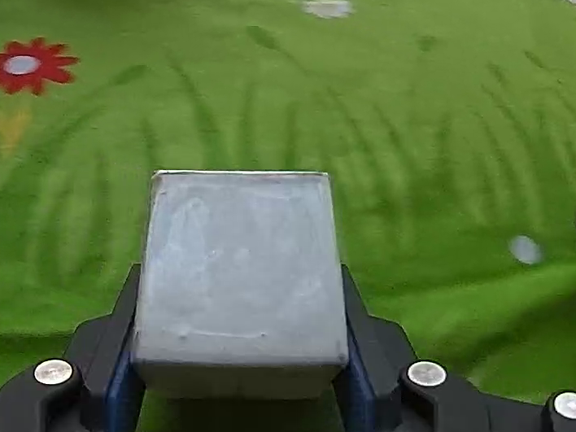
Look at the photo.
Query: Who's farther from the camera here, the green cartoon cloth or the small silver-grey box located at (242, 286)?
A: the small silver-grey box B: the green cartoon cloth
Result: B
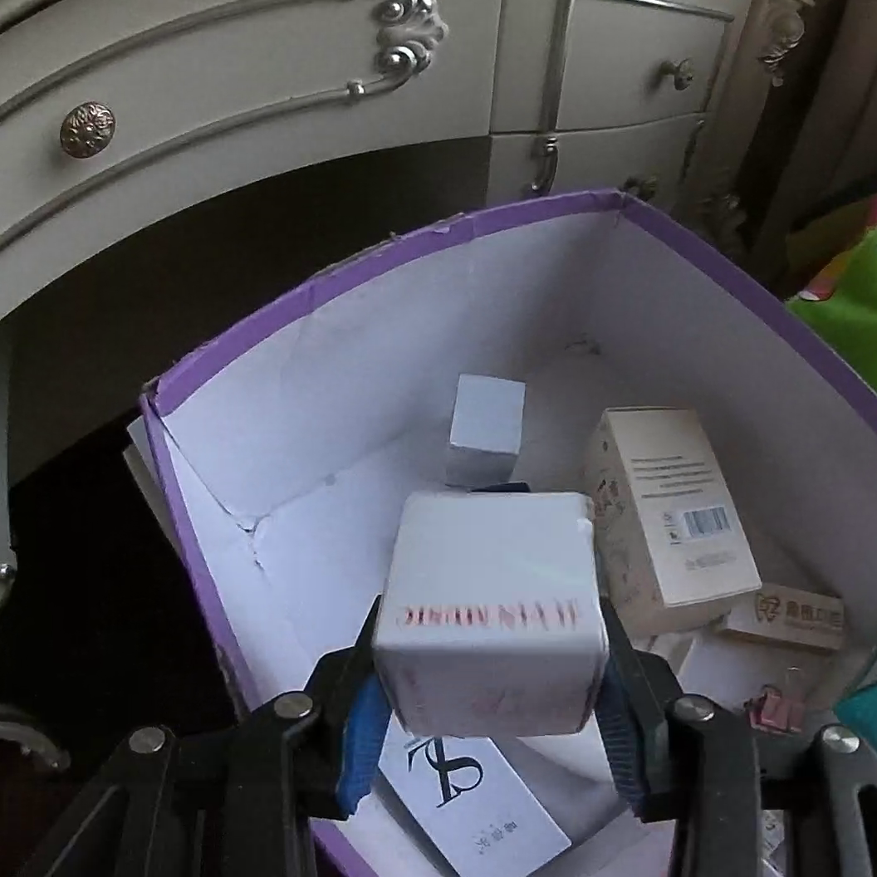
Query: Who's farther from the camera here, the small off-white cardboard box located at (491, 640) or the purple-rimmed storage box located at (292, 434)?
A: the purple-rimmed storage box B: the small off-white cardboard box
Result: A
